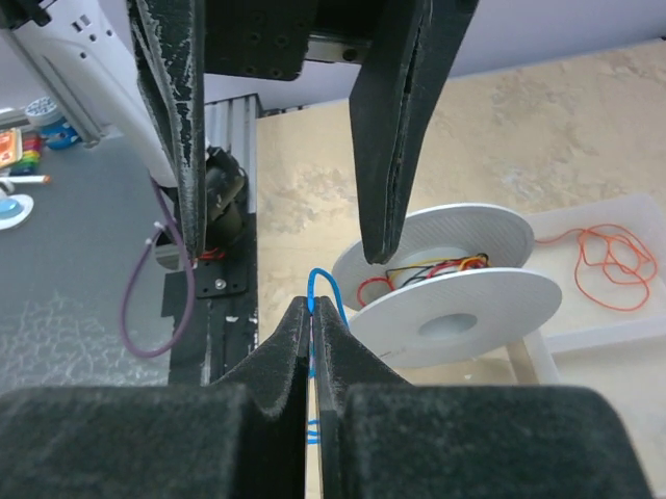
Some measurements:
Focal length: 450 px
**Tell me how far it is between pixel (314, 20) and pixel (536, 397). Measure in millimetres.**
155 mm.

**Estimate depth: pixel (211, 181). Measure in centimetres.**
51.3 cm.

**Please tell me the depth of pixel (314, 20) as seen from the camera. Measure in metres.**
0.158 m.

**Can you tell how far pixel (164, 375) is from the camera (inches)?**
20.8 in.

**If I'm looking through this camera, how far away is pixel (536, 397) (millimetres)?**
34 mm.

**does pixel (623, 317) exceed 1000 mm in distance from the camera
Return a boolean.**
False

